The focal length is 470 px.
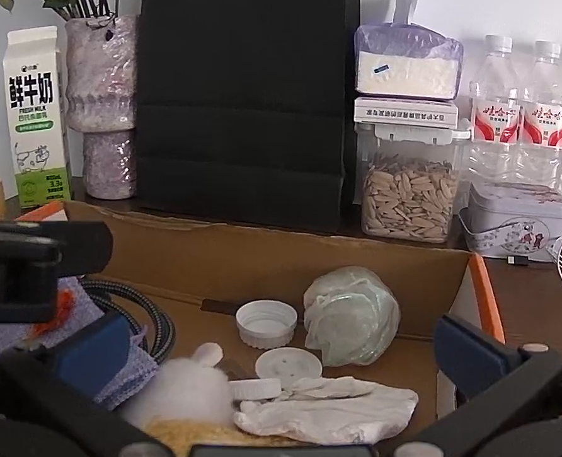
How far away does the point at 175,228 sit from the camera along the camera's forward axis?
13.44 inches

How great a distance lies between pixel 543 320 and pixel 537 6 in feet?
1.24

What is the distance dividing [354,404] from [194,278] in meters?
0.19

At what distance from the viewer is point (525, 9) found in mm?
468

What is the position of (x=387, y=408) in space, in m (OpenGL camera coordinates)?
(0.048, -0.082, -0.197)

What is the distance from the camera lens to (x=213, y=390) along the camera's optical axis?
204mm

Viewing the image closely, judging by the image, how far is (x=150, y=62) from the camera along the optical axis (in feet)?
1.70

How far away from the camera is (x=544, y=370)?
0.255 feet

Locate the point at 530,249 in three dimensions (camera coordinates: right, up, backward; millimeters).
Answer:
(256, -24, -435)

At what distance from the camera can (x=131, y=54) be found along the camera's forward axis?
532 mm

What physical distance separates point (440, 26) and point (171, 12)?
322mm

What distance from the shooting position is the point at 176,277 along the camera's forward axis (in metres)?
0.36

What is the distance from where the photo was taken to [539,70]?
18.44 inches

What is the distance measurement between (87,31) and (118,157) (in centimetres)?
16.9

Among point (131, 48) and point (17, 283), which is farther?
point (131, 48)

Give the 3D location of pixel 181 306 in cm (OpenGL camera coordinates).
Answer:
(-7.8, -6.1, -35.8)

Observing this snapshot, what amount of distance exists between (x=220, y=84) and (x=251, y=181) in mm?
115

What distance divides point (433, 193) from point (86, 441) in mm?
449

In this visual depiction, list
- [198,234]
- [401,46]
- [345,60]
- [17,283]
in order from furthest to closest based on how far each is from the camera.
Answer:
[345,60] > [401,46] > [198,234] > [17,283]

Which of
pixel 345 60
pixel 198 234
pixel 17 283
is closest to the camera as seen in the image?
pixel 17 283

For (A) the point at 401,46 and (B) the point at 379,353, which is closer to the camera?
(B) the point at 379,353

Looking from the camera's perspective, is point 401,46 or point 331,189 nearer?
point 401,46

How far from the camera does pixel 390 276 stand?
0.31 m
